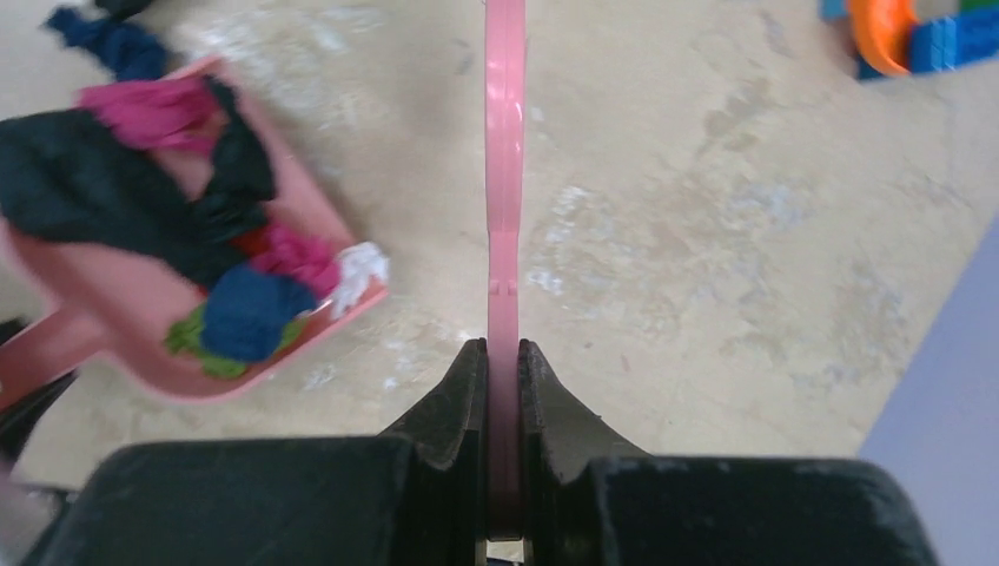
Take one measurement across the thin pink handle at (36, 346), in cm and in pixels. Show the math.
Physical span ≈ 2.5 cm
Edge pixels: (26, 329), (55, 378)
Span in pixels = √((55 − 26)² + (378 − 329)²) = 57 px
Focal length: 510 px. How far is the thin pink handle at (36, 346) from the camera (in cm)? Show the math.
Distance from the camera = focal length × physical span ÷ span in pixels = 510 × 2.5 ÷ 57 = 22.4 cm
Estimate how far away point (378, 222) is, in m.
0.316
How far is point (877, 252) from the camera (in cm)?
42.3
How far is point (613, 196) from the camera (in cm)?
35.0
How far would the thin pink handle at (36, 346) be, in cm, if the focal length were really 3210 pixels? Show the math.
Distance from the camera = focal length × physical span ÷ span in pixels = 3210 × 2.5 ÷ 57 = 140.8 cm
